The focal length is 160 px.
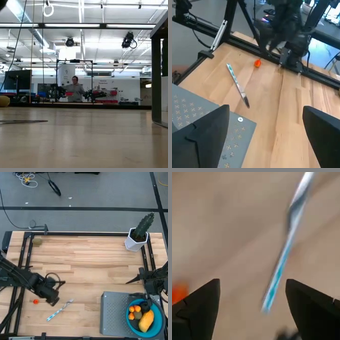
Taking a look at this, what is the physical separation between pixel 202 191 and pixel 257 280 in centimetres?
15.4

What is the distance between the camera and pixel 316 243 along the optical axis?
270mm

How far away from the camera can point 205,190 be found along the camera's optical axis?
0.657ft

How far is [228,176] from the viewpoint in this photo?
0.664 ft

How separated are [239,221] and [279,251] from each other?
3.08 inches

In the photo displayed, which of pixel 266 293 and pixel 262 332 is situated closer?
pixel 266 293

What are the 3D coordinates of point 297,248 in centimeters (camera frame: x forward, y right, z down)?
(26.4, 6.4, -1.1)

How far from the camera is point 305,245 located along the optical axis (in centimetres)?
26.6

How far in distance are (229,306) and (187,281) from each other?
8.1cm

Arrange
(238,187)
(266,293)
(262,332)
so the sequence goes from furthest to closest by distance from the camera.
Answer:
(262,332)
(266,293)
(238,187)

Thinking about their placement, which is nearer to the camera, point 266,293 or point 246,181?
point 246,181

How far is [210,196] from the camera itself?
8.04 inches

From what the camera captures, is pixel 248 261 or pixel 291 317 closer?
pixel 248 261

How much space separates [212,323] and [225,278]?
0.164 m

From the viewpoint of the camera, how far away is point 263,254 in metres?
0.251

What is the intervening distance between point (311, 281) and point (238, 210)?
174mm

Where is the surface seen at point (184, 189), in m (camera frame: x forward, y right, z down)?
(0.193, -0.088, -0.082)

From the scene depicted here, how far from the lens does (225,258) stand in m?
0.237

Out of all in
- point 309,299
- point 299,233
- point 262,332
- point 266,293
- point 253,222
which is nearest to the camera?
point 309,299

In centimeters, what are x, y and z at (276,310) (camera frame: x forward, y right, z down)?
(29.5, 3.6, 9.7)

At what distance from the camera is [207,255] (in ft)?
0.748

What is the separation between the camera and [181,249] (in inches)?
8.49

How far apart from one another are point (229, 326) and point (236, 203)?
20.3 centimetres
